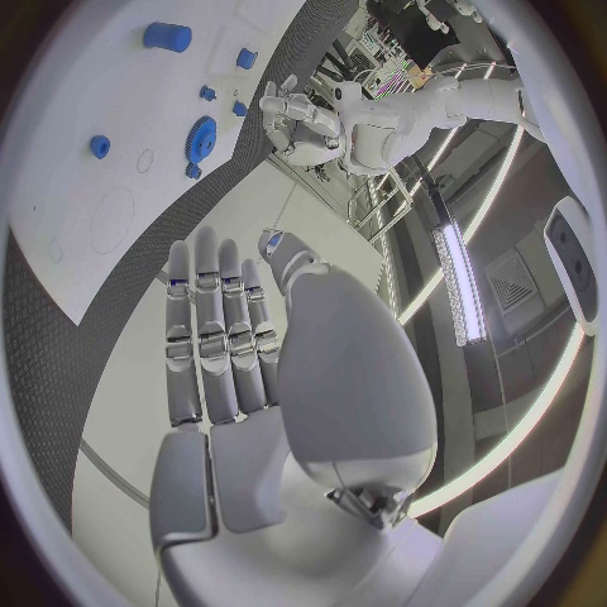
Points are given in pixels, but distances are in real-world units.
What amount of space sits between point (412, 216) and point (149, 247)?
3410 millimetres

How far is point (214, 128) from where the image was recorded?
193 mm

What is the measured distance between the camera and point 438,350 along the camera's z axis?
6.122ft

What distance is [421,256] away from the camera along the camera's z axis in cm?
224.4

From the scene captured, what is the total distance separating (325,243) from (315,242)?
79 mm

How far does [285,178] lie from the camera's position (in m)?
1.301

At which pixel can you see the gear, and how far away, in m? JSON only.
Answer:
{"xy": [200, 132], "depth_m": 0.173}

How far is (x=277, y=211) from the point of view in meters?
1.348

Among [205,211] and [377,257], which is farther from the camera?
[377,257]

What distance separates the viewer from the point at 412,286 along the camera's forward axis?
2303 millimetres

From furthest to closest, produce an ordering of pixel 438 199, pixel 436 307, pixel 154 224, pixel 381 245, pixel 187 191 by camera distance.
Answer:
pixel 381 245, pixel 436 307, pixel 438 199, pixel 187 191, pixel 154 224

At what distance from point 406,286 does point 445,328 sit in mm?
820

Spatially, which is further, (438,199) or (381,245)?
(381,245)

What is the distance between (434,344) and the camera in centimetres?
193.2

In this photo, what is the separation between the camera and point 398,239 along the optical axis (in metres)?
2.670

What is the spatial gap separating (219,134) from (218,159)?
0.220 ft

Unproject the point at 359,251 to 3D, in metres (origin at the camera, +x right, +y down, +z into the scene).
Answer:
(0.496, -0.341, 1.298)

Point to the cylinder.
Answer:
(167, 36)

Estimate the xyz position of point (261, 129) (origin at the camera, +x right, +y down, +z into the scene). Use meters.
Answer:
(-0.108, -0.415, 0.402)
